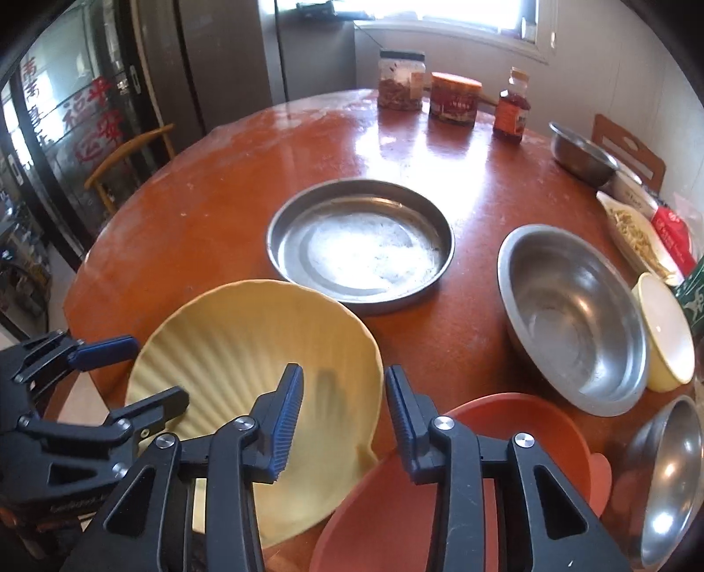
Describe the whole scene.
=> A reddish-brown round table holds a yellow shell-shaped plate, a salmon-orange dish, a flat metal pan and several bowls. Jars and a bottle stand at the far side near a window. Black gripper parts reach in from the bottom and left of the view.
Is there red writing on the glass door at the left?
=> Yes, there are red characters on it.
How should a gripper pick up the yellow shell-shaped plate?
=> Grip its rim gently and keep it level.
If I'm looking through this camera, how far away is the flat steel pan near (361, 251)? [millimeters] Leave out the unit.
=> 210
Which is at less depth: the pink plate near (532, 416) or the steel bowl near (572, 317)?
=> pink plate
